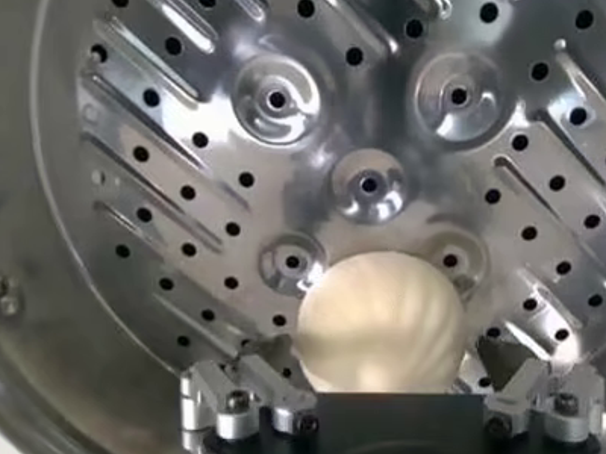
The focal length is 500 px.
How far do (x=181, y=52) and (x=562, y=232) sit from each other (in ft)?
0.580

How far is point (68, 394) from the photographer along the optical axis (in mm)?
216

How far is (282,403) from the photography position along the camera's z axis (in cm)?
15.3

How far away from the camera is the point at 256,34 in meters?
0.193

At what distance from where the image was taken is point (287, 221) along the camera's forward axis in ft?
0.735

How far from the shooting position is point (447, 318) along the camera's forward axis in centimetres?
20.6

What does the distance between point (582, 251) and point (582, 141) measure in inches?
2.03

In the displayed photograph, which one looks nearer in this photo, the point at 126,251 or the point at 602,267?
the point at 602,267

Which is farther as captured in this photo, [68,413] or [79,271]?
[79,271]

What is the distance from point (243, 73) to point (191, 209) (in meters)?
0.065

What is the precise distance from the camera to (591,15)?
17.2cm

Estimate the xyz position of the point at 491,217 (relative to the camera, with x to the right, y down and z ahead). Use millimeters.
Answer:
(83, -4, 210)

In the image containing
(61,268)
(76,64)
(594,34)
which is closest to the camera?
(594,34)

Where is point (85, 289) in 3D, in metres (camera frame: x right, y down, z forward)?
(-0.101, 0.030, 0.247)

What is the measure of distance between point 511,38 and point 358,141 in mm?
71

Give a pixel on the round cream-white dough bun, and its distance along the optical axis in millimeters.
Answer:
(379,323), 221 millimeters

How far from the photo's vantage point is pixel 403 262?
8.28 inches

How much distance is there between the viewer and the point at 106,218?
0.237 meters
